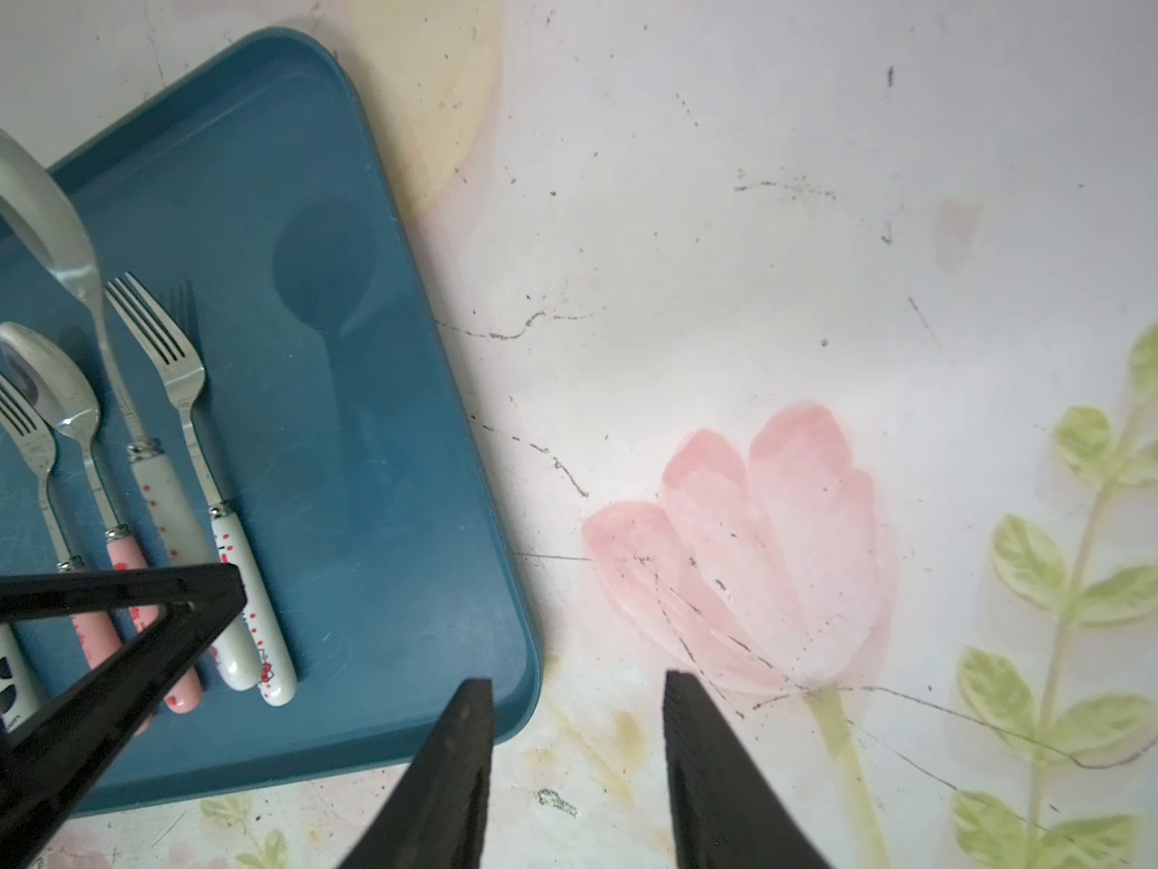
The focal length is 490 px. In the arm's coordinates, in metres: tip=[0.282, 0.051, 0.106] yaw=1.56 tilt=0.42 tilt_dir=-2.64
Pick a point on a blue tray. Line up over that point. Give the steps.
Blue tray: pixel (229, 194)
Going straight down, the gripper lands at: (628, 545)
Gap right in the picture ~ -0.165 m
Gap up in the picture ~ 0.128 m
Picture right, in the arm's axes = (cos(yaw), sin(yaw)) = (cos(1.56), sin(1.56)) = (0.011, 1.000)
Picture up, in the arm's axes = (-sin(yaw), cos(yaw)) = (-1.000, 0.011)
Move = gap right * picture right + gap up * picture up = -0.165 * (0.011, 1.000) + 0.128 * (-1.000, 0.011) = (-0.130, -0.164) m
Target = tip + move = (0.282, 0.051) + (-0.130, -0.164) = (0.152, -0.113) m
Length of the move = sqrt((-0.130)**2 + (-0.164)**2) = 0.209 m
Lined up to begin with (within 0.02 m)? 0.209 >= 0.02, so no
